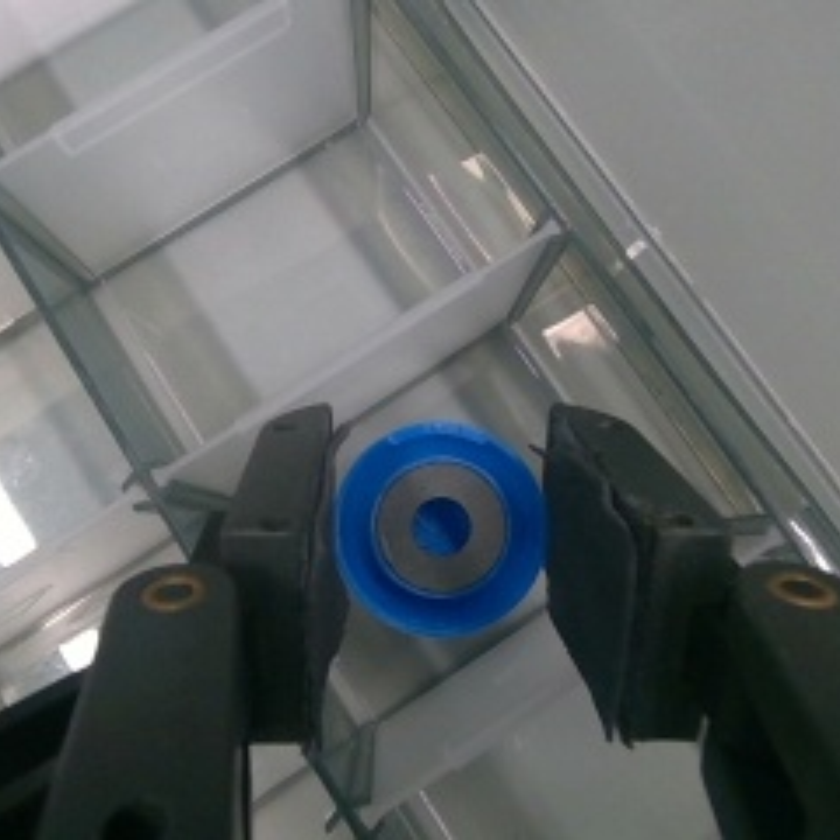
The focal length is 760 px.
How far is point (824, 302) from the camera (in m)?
0.137
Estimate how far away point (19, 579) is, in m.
0.097
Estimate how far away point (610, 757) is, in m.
0.130
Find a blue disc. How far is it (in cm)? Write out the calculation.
Position in the image: (439, 512)
Endpoints: (441, 421), (441, 635)
Size in the image = 635 − 421 = 214 px
True size ≈ 2.6 cm
Depth = focal length × true size / size in the image = 760 × 2.6 / 214 = 9.2 cm
